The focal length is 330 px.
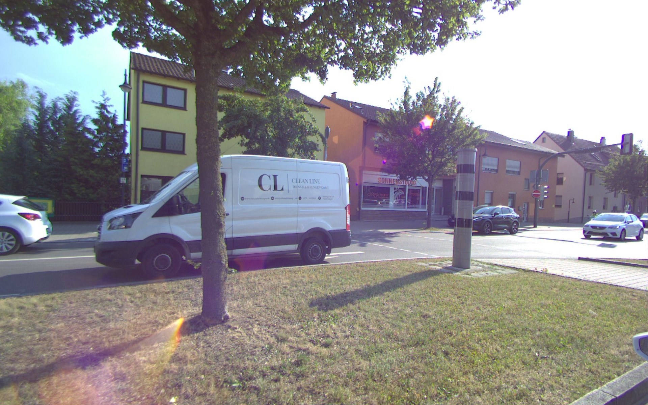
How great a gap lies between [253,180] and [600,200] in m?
49.0

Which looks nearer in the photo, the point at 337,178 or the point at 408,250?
the point at 337,178

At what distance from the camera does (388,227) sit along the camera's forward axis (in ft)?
61.1

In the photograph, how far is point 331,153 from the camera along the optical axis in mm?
26200

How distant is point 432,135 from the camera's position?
63.6 ft

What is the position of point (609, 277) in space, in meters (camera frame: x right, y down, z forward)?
(6.11, 1.50, 7.18)

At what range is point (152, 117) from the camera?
646 inches

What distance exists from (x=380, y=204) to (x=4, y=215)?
20.4 meters

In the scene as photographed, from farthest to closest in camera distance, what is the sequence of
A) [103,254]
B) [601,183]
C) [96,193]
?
[601,183] → [96,193] → [103,254]

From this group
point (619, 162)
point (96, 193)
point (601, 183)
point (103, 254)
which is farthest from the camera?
point (601, 183)

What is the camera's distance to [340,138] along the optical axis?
992 inches

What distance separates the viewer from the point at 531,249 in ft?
37.9

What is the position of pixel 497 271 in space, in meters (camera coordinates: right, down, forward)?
(3.72, 1.39, 7.23)

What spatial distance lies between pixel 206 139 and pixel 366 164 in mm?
20786

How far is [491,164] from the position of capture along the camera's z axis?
1214 inches

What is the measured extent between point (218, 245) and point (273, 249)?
392 centimetres

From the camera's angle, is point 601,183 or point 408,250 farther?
point 601,183

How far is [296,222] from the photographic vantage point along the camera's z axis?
7538 millimetres

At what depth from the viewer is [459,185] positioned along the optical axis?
767 cm

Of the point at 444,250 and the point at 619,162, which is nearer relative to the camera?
the point at 444,250

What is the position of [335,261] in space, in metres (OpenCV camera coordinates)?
(0.21, 1.25, 7.67)

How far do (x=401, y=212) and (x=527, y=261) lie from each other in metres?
16.6

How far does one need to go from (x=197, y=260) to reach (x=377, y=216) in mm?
19240
